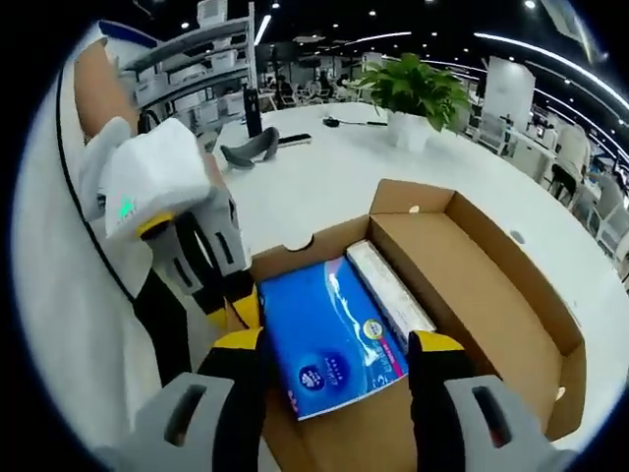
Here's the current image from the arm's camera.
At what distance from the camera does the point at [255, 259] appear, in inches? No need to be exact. 7 in.
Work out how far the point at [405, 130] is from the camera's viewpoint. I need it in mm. Close to 540 mm.
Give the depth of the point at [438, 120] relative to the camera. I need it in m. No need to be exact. Around 0.46 m.
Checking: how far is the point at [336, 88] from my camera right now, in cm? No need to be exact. The depth is 427 cm.
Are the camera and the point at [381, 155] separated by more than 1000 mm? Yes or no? no
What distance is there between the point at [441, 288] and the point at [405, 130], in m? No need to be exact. It comes to 0.56 m.
